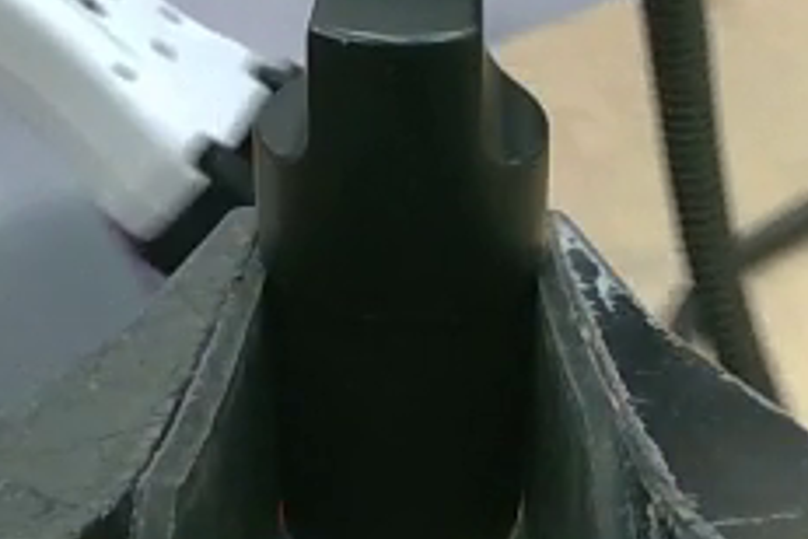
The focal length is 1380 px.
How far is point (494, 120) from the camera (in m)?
0.11
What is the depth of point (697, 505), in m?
0.07
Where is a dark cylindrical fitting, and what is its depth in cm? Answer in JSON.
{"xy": [400, 155], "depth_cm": 10.7}
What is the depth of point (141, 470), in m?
0.08
